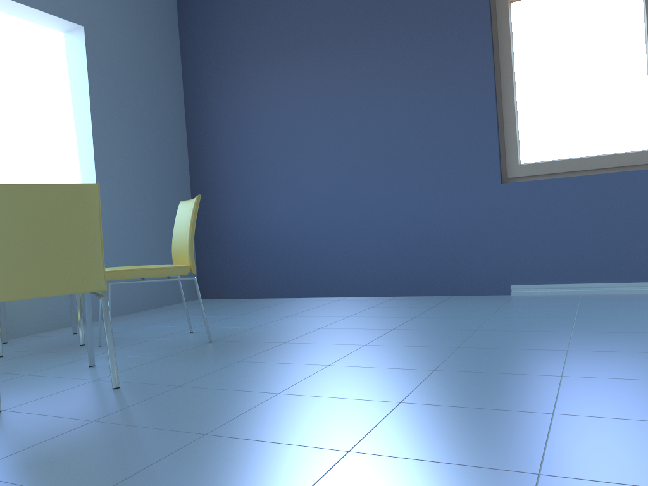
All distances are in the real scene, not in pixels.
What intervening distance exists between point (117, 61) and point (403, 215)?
7.61 feet

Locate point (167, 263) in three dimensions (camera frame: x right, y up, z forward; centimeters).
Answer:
(-122, -16, 437)

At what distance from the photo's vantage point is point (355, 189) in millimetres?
4015

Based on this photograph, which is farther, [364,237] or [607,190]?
[364,237]

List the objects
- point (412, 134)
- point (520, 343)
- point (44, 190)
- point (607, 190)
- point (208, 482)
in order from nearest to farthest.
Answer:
point (208, 482)
point (44, 190)
point (520, 343)
point (607, 190)
point (412, 134)

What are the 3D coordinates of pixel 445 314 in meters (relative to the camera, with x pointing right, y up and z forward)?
(0.65, -0.38, 3.00)

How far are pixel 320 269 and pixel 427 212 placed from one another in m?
0.91

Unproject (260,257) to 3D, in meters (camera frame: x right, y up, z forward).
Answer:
(-0.50, -0.12, 4.40)

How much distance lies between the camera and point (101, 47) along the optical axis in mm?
3901

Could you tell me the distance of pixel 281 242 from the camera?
4304mm

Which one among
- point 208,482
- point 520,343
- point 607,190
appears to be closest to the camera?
point 208,482

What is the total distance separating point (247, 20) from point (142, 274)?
2634mm

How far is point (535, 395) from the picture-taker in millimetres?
1511

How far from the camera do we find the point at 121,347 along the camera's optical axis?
2.68 m

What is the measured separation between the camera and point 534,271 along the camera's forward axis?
351 centimetres

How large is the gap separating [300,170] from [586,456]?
3314mm

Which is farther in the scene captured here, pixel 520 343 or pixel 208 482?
pixel 520 343

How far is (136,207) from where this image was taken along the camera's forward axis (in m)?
4.11

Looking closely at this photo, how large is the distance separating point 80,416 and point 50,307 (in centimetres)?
205

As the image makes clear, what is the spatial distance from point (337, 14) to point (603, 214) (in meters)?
2.25

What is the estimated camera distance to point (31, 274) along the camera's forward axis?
1.80 m

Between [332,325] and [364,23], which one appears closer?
[332,325]

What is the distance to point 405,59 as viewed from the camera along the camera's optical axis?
3.81 m
